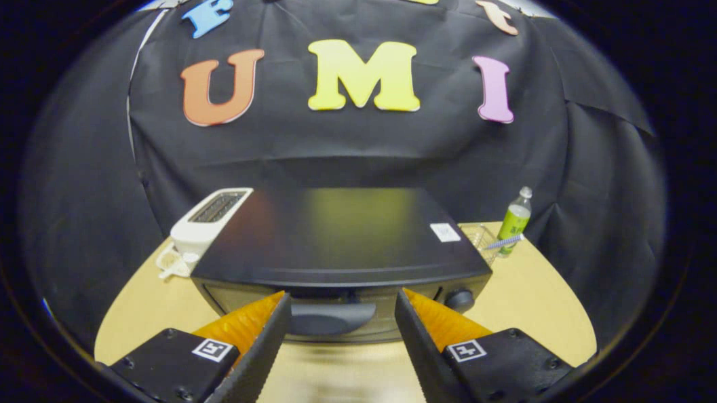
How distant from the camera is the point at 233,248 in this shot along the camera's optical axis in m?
0.20

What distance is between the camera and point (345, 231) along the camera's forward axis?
238 millimetres

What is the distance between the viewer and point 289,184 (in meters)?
0.68

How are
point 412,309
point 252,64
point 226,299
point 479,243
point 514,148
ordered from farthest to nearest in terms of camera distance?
point 514,148, point 252,64, point 479,243, point 226,299, point 412,309

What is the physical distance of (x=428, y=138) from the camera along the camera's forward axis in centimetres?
66.6

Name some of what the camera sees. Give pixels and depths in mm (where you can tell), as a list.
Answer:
- green bottle (513, 220): 410 mm
- white slot toaster (207, 225)
- wooden table (529, 302)
- toaster oven (340, 247): 211 mm

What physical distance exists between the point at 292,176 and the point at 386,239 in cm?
52.5

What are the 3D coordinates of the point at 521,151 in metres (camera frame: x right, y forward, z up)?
(0.676, 0.683, 0.244)

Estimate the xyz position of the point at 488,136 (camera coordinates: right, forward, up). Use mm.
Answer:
(479, 666, 281)

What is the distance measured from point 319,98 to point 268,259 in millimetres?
598

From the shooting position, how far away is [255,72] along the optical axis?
53.2 centimetres

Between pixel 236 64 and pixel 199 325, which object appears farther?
pixel 236 64

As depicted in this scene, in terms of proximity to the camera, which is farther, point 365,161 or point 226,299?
point 365,161

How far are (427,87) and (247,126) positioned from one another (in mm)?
607

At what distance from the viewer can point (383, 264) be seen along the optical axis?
0.19 meters

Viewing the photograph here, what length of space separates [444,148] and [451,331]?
2.308 ft

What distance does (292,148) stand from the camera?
642 millimetres

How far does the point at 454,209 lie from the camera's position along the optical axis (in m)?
0.77
